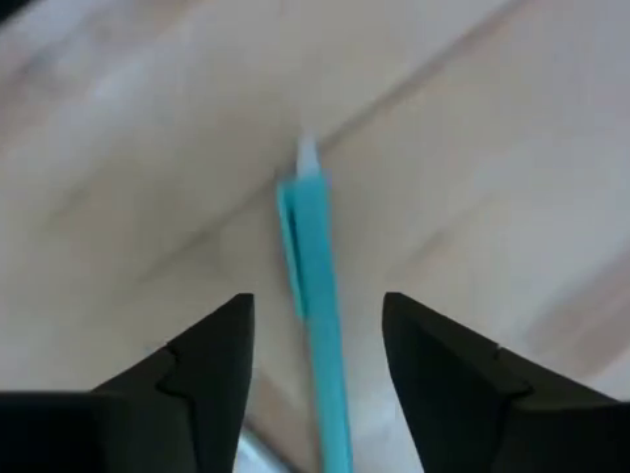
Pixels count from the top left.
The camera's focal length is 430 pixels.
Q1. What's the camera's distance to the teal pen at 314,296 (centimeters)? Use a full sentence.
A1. The distance from the camera to the teal pen at 314,296 is 11.7 cm.

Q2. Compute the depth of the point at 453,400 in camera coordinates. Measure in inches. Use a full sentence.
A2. The camera is separated from the point at 453,400 by 2.9 in.

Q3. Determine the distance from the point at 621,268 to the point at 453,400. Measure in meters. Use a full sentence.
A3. The estimated distance from the point at 453,400 to the point at 621,268 is 0.112 m.

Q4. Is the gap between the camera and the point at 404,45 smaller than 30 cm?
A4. Yes

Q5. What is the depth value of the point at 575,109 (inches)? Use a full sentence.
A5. The camera sees the point at 575,109 at a depth of 5.0 in.

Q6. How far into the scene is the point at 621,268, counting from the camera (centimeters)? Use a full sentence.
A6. Seen from the camera, the point at 621,268 lies at a depth of 15.0 cm.

